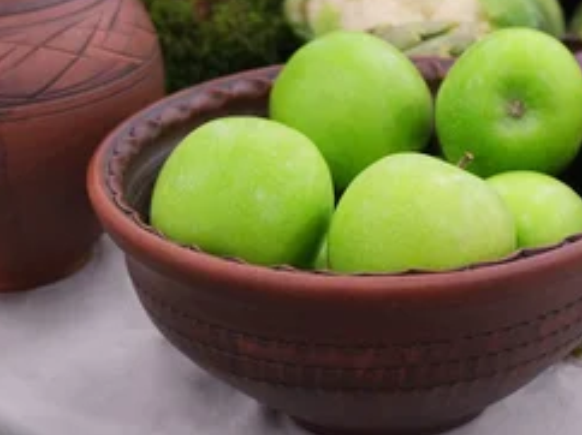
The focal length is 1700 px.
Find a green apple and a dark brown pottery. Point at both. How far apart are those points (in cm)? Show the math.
Green apple: pixel (417, 219), depth: about 66.6 cm
Dark brown pottery: pixel (378, 320), depth: about 65.0 cm
Gap in the image plane: about 4.0 cm
Depth gap = 66.6 - 65.0 = 1.6 cm
Straight-line distance = sqrt(gap in the image plane^2 + depth gap^2) = sqrt(4.0^2 + 1.6^2) = 4.3 cm
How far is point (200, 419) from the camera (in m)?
0.74
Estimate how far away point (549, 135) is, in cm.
76.3
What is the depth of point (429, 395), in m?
0.68
